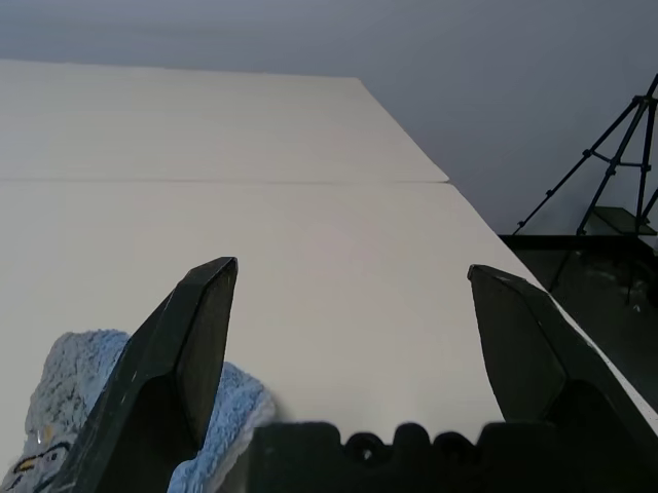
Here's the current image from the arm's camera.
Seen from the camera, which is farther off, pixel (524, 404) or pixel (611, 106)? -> pixel (611, 106)
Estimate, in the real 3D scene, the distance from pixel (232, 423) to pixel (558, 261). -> 1642 mm
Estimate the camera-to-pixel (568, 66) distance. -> 1077 mm
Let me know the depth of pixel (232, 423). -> 167 mm
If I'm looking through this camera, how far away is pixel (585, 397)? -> 74 mm
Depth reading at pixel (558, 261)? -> 1521 mm
